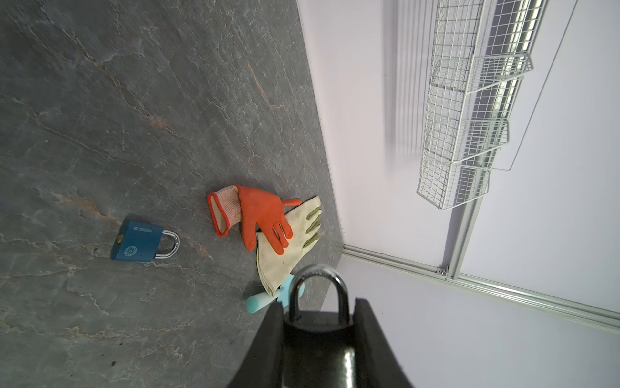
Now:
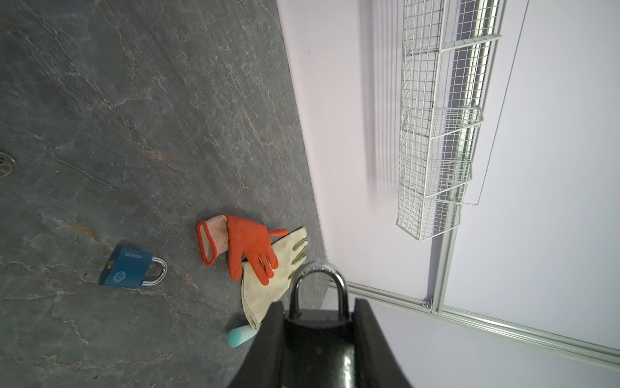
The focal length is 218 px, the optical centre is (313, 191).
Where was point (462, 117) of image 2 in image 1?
[504, 67]
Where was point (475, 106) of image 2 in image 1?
[521, 52]
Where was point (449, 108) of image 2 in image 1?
[489, 56]
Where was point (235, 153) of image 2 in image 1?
[243, 117]
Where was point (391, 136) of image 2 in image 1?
[415, 95]
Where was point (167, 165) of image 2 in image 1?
[169, 132]
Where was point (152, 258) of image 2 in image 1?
[163, 231]
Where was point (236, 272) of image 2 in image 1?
[250, 243]
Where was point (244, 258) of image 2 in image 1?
[258, 229]
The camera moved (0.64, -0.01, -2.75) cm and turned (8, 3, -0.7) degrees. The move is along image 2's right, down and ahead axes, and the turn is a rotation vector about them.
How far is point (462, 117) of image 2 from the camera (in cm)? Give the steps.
In image 1: (504, 67)
Lens distortion: small, but non-square pixels can throw off triangulation
Estimated depth ~ 44.3 cm
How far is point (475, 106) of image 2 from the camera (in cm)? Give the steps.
In image 1: (521, 52)
Lens distortion: small, but non-square pixels can throw off triangulation
Estimated depth ~ 42.5 cm
